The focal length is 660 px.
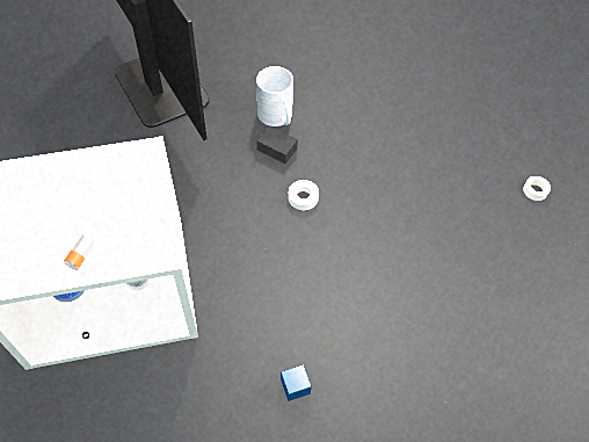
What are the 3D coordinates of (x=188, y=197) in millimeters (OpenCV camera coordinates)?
(-229, -50, 1419)

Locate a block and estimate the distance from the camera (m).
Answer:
(296, 383), 1.169 m

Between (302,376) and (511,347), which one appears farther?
(511,347)

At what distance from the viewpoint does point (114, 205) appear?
3.518 ft

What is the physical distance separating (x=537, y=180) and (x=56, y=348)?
104.8cm

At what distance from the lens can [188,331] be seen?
1.24 meters

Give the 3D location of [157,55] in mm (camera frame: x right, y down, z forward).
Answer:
(-306, -370, 1458)

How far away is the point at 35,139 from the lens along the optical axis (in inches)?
58.64

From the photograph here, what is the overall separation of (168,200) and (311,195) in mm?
408

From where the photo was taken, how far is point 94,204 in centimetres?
107.2

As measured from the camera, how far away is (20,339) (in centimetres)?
115.6

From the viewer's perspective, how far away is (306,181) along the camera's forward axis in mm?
1427

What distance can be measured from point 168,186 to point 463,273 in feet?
2.05

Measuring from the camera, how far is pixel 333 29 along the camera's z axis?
1.71 m

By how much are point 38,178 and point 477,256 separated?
0.86 meters

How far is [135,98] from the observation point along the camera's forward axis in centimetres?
155.1

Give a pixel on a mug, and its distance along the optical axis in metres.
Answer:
(275, 103), 1.465 metres
